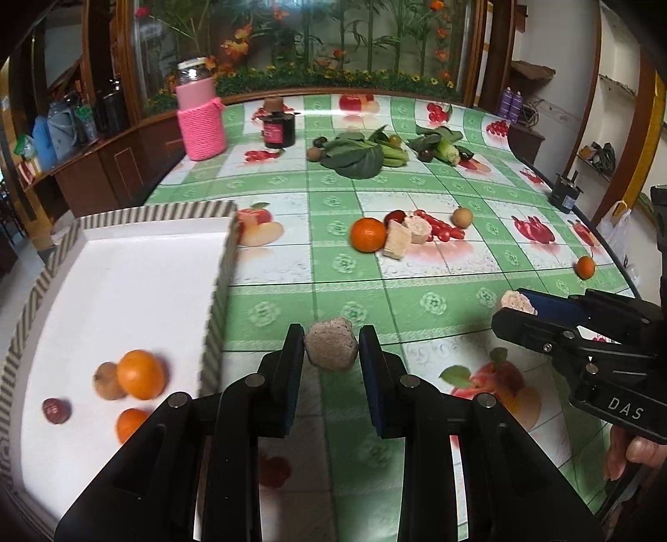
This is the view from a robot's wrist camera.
<question>How far does the camera sit from the striped tray located at column 217, row 292?</question>
<answer>From where the picture was taken, the striped tray located at column 217, row 292 is about 163 mm away.</answer>
<question>The pink-sleeved jar located at column 201, row 121 and the rough brownish chunk located at column 332, row 348: which is further from the camera?</question>
<answer>Between the rough brownish chunk located at column 332, row 348 and the pink-sleeved jar located at column 201, row 121, the one that lies farther from the camera is the pink-sleeved jar.</answer>
<question>Compute the norm of the vector from point column 266, row 78 to the tabletop located at column 417, row 309.</question>
<answer>Measured in 3D, the distance from point column 266, row 78 to the tabletop located at column 417, row 309 is 1298 mm.</answer>
<question>Please give distance of the rough brownish chunk located at column 332, row 348 from the tan round fruit located at column 462, row 218.</question>
<answer>The real-world distance between the rough brownish chunk located at column 332, row 348 and the tan round fruit located at column 462, row 218 is approximately 229 mm.</answer>
<question>Next: point column 425, row 188 or the tabletop located at column 417, row 309, which is closer to the camera?</question>
<answer>Of the tabletop located at column 417, row 309 and point column 425, row 188, the one nearer the lens is the tabletop located at column 417, row 309.</answer>
<question>The dark jar located at column 278, row 127 — depth?</question>
<answer>The camera's distance to the dark jar located at column 278, row 127 comes out to 379 mm.</answer>
<question>Find the depth of point column 266, row 78.</question>
<answer>The camera's distance to point column 266, row 78 comes out to 962 mm.</answer>
<question>Need the farther of point column 287, row 481 and point column 151, row 227 from the camera.</question>
<answer>Comparing point column 287, row 481 with point column 151, row 227, the object at greater depth is point column 151, row 227.</answer>
